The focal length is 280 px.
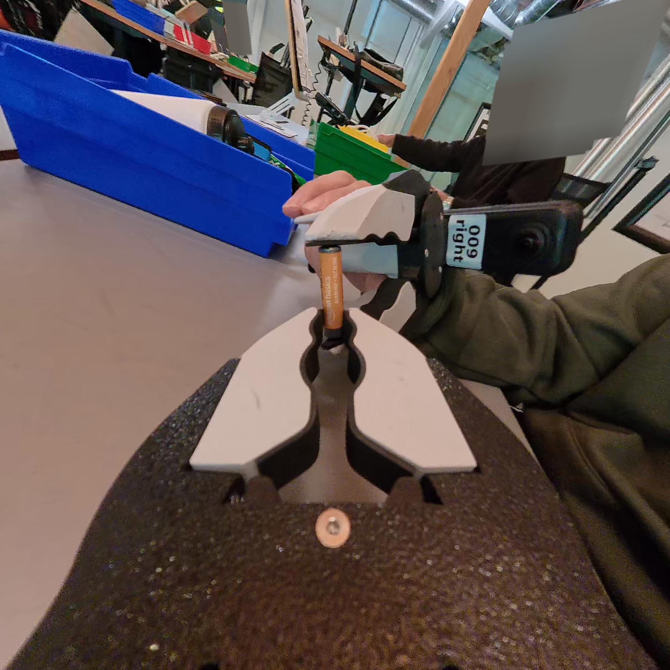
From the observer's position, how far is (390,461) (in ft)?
0.215

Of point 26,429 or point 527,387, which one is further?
point 527,387

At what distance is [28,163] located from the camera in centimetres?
29.4

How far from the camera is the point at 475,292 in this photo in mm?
289

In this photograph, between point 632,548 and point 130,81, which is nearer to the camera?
point 632,548

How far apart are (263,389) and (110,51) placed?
12.162ft

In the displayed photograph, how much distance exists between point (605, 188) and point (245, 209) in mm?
1152

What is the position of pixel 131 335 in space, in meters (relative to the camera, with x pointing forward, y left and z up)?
(0.196, 0.142, 0.000)

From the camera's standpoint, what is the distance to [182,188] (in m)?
0.296

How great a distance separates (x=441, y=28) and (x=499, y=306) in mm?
6581

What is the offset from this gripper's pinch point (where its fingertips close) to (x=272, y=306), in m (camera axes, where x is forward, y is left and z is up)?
(0.137, 0.062, 0.018)

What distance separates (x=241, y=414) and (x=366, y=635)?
50mm

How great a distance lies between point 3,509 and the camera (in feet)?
0.376

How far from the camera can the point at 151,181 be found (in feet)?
0.963

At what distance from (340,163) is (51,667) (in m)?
0.852

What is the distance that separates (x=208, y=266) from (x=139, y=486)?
0.267 meters

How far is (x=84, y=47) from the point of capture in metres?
2.231

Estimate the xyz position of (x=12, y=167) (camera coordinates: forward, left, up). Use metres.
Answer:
(0.285, 0.326, 0.170)

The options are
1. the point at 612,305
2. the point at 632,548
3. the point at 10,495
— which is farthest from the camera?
the point at 612,305

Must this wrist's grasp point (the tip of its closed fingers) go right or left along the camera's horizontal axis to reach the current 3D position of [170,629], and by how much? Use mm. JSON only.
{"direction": "left", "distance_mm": 22}

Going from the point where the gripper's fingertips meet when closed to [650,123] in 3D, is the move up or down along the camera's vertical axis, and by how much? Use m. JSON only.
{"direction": "up", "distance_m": 1.976}

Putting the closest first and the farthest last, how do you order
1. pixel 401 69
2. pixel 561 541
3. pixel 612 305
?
1. pixel 561 541
2. pixel 612 305
3. pixel 401 69

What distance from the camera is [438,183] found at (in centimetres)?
310.2

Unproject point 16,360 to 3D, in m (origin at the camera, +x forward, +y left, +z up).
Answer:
(0.156, 0.177, -0.014)

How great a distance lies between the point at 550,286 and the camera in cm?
298.0

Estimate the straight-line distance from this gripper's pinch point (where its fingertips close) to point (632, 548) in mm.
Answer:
307

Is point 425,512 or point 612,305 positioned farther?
point 612,305
